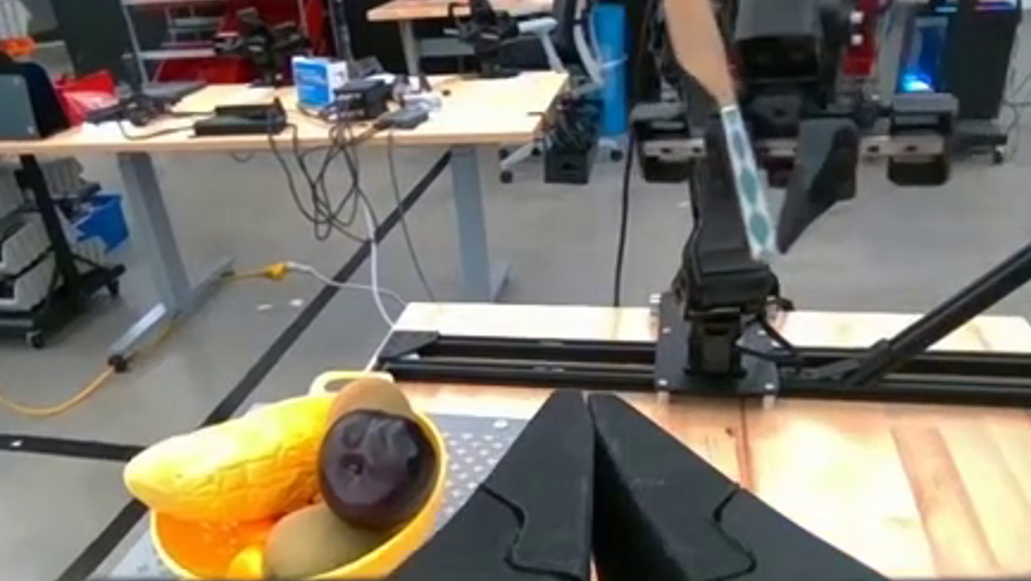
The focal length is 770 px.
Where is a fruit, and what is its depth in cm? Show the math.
Position in the image: (377, 446)
Edges: (322, 455), (436, 455)
Span in pixels = 436 − 322 = 114 px
True span ≈ 5.5 cm
Distance = focal length × true span / span in pixels = 770 × 5.5 / 114 = 37.1 cm
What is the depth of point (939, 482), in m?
0.673
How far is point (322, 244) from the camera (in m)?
3.390
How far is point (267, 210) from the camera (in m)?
3.789
